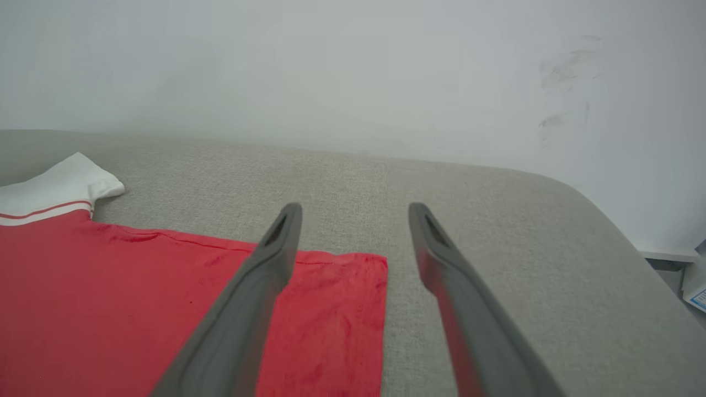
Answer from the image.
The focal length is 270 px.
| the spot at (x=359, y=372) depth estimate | 6 in |
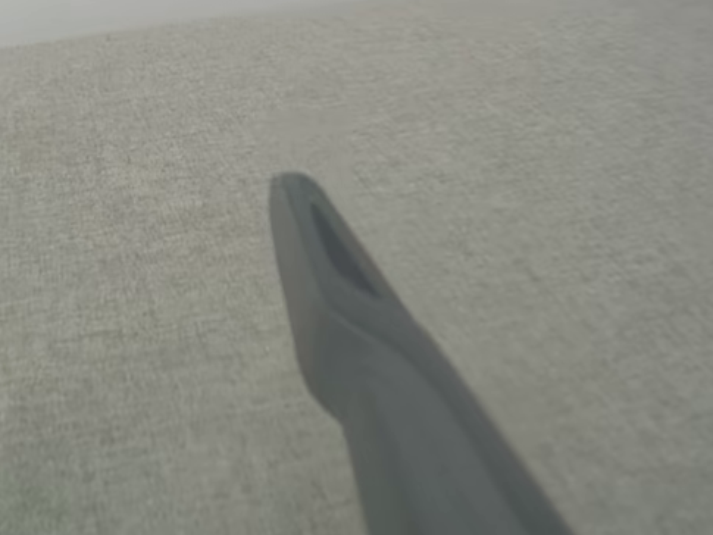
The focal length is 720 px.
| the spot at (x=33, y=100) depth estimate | 10 in |
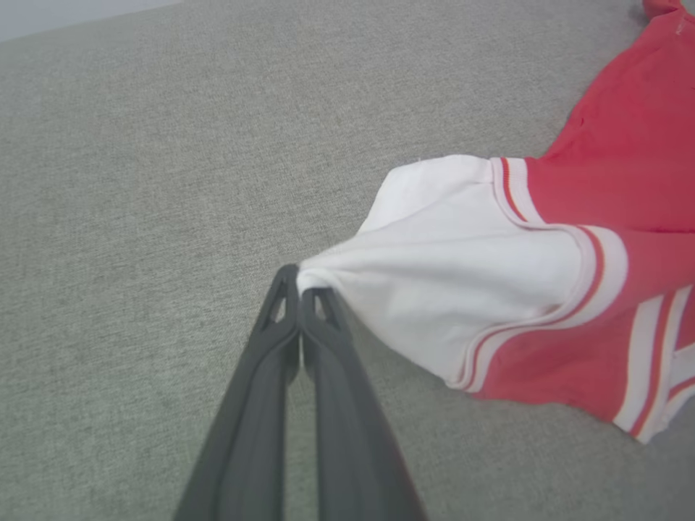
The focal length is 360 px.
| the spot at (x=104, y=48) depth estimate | 11 in |
